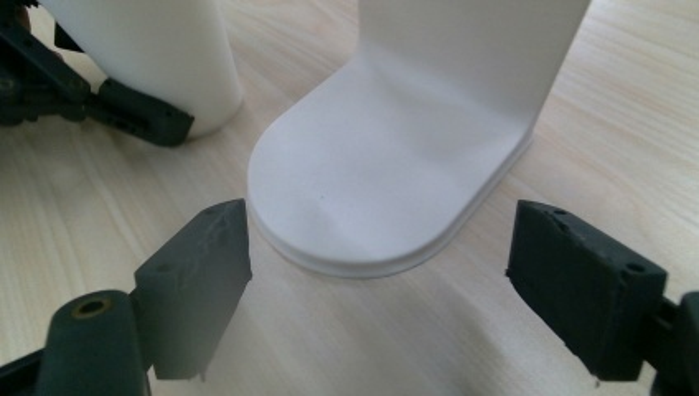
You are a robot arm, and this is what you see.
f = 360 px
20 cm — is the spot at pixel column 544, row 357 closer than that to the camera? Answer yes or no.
yes
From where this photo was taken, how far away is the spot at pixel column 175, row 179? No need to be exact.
18 cm
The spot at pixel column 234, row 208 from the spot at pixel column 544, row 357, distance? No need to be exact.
11 cm
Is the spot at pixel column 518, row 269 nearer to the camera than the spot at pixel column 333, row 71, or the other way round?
the spot at pixel column 518, row 269
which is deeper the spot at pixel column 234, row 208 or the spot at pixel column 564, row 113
the spot at pixel column 564, row 113
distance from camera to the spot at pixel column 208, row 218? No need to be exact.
8 cm
